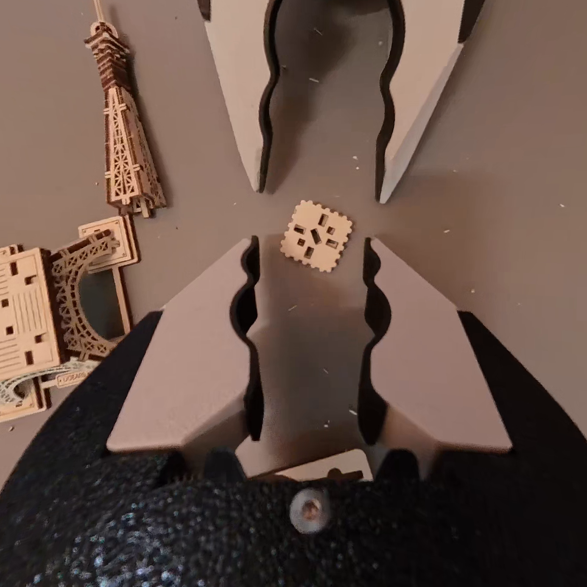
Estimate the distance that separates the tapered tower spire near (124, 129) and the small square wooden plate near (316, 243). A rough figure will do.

4 in

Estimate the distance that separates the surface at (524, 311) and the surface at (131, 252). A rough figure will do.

7 in

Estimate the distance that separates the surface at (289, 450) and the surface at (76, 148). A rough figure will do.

7 in

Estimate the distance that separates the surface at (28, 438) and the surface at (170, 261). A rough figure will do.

4 in

